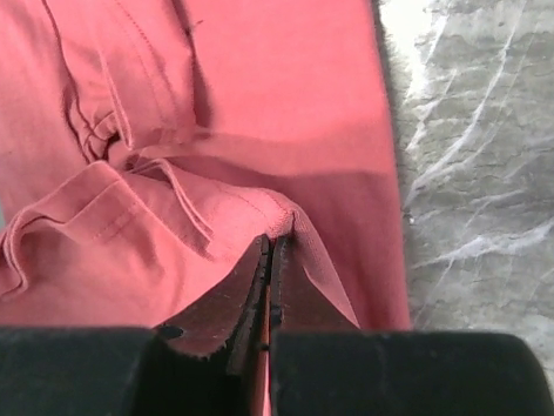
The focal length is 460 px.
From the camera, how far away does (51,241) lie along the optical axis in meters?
0.247

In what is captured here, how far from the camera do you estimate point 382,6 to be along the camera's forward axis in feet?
0.549

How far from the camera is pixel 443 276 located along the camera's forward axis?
192mm

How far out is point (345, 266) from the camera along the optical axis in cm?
20.3

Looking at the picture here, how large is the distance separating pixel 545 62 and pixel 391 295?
107mm

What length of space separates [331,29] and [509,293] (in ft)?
0.410

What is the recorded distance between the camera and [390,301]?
199 mm

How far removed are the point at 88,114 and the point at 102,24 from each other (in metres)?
0.048

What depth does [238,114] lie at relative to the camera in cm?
20.4

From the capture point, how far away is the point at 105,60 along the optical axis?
0.666 ft

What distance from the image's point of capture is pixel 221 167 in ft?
0.707

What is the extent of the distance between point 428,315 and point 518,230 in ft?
0.175

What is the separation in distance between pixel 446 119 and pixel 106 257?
17.7cm

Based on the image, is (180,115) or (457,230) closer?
(457,230)

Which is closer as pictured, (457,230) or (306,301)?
(306,301)

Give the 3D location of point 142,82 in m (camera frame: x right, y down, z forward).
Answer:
(-0.059, -0.055, 0.202)

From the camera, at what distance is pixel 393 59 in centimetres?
17.2

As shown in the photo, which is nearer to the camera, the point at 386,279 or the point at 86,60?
the point at 386,279

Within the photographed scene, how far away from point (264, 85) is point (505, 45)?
9.3 centimetres

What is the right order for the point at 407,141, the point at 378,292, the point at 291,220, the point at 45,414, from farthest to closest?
the point at 378,292
the point at 407,141
the point at 291,220
the point at 45,414

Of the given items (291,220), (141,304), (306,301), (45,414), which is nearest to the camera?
(45,414)

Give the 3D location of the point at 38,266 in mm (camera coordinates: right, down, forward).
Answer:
(-130, 31, 254)

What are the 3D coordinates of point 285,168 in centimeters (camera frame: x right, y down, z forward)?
(0.4, -1.7, 20.2)
